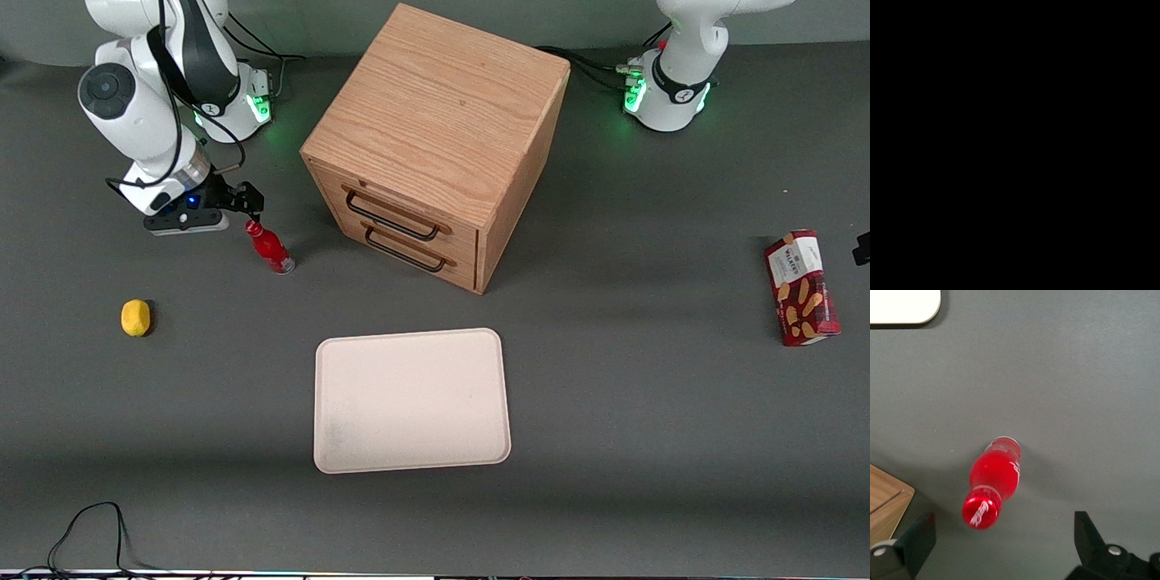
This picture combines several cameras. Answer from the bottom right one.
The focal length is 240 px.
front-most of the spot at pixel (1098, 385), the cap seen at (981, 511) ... the cap seen at (981, 511)
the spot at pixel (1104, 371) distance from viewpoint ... 33.6 cm
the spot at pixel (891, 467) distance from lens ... 36.6 cm
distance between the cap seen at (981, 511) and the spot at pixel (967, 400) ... 20.9 cm
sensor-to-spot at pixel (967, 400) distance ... 34.7 cm
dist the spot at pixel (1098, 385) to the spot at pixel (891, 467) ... 33.6 cm
